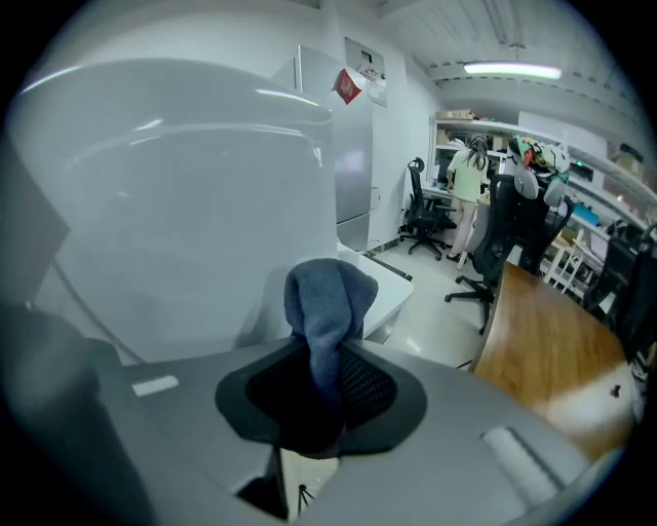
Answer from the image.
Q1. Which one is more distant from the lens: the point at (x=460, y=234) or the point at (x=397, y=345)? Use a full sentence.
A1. Depth comparison of the point at (x=460, y=234) and the point at (x=397, y=345): the farther is the point at (x=460, y=234).

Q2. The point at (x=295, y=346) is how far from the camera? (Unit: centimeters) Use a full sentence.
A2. The estimated depth of the point at (x=295, y=346) from the camera is 8.5cm.

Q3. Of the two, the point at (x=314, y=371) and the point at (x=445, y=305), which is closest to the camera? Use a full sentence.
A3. In the depth comparison of the point at (x=314, y=371) and the point at (x=445, y=305), the closer one is the point at (x=314, y=371).

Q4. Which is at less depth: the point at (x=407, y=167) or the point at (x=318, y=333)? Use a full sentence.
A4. Comparing the point at (x=407, y=167) with the point at (x=318, y=333), the nearer to the camera is the point at (x=318, y=333).

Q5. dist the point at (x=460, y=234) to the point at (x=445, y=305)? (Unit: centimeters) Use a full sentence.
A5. The straight-line distance between the point at (x=460, y=234) and the point at (x=445, y=305) is 94.3cm.

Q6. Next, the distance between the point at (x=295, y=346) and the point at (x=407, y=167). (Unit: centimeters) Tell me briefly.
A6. Straight-line distance, the point at (x=295, y=346) to the point at (x=407, y=167): 212.3cm.

